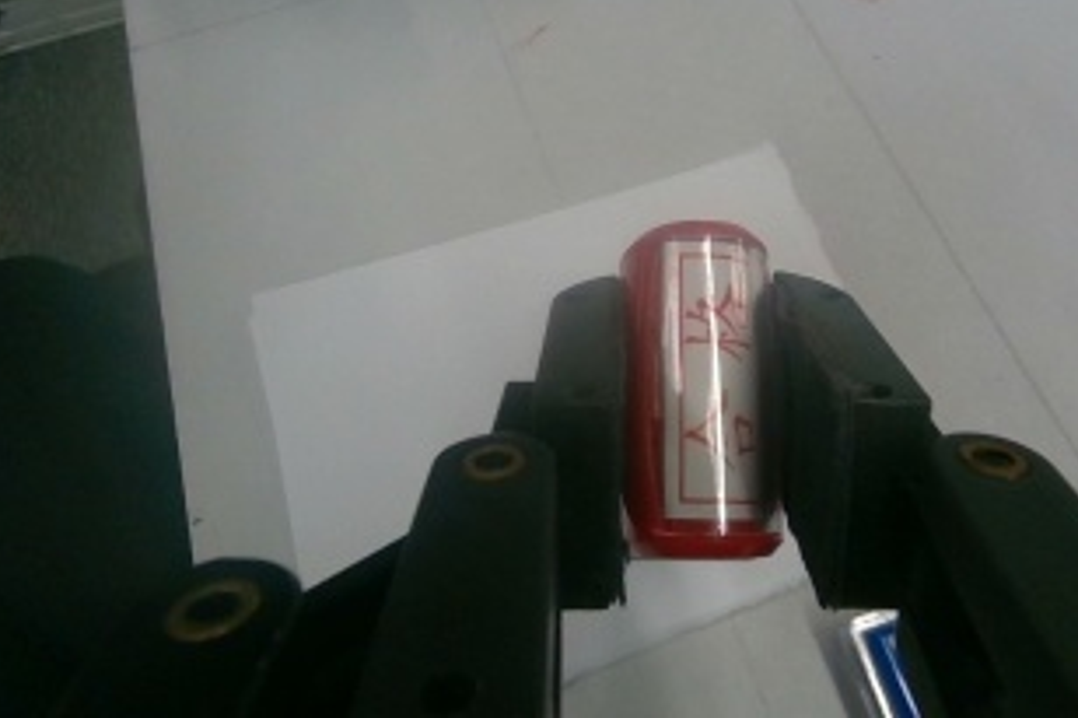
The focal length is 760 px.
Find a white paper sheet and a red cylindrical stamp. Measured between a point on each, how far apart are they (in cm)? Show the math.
White paper sheet: pixel (397, 341), depth ~ 18.8 cm
Red cylindrical stamp: pixel (694, 267), depth ~ 9.6 cm
Offset in the image plane ~ 6.7 cm
Depth offset = 18.8 - 9.6 = 9.2 cm
Straight-line distance = sqrt(offset in the image plane**2 + depth offset**2) = sqrt(6.7**2 + 9.2**2) = 11.4 cm
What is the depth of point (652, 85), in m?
0.22
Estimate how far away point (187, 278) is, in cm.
19.6
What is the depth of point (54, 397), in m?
0.26
